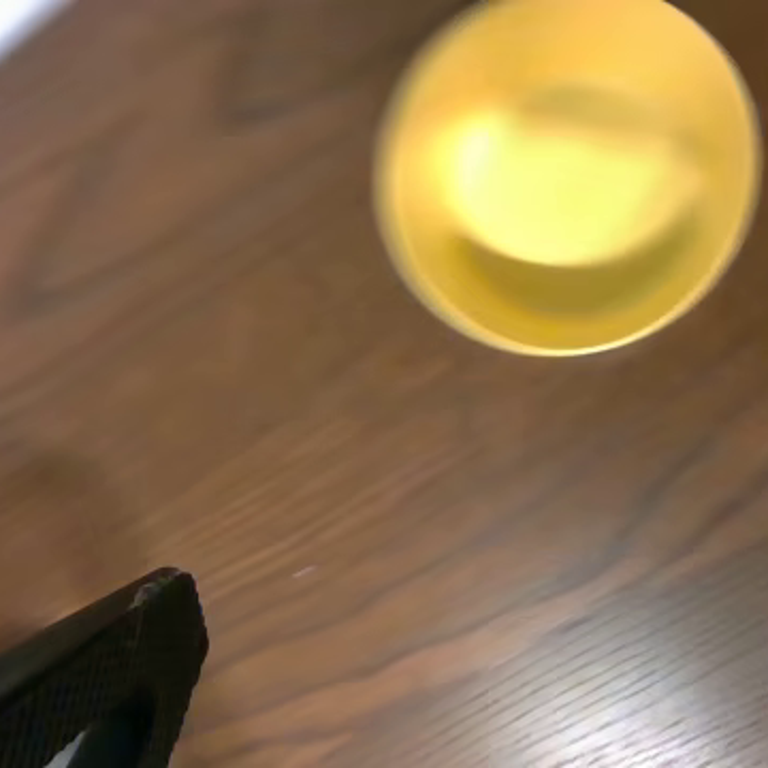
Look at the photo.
the yellow bowl at column 566, row 156 offset from gripper (L/R) (millimeters; positive means right) = +31
